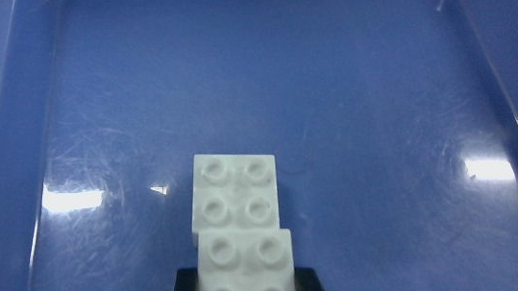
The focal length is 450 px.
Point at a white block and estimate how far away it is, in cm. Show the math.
Position in the image: (245, 267)
Endpoints: (199, 281), (293, 278)
Apparent span = sqrt((293 - 199)**2 + (281 - 278)**2) = 94 px
Real span ~ 3.1 cm
Distance from the camera = focal length * real span / apparent span = 450 * 3.1 / 94 = 14.8 cm
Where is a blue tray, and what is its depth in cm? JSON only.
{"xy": [337, 39], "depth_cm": 23.2}
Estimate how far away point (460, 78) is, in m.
0.221
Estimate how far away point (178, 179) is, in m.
0.193
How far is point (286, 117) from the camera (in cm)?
20.9
